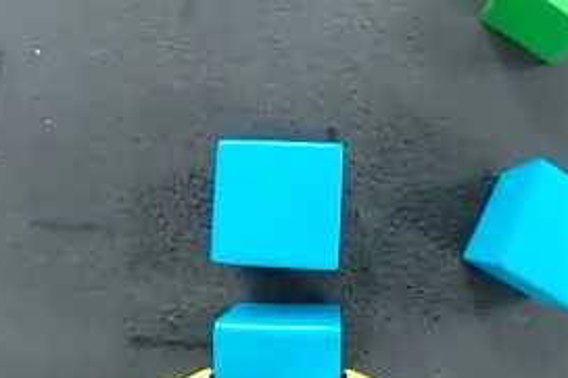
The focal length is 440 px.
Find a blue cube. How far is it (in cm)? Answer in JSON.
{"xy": [278, 370], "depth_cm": 9.9}
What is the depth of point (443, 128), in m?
0.129
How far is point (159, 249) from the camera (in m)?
0.139
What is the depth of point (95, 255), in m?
0.142
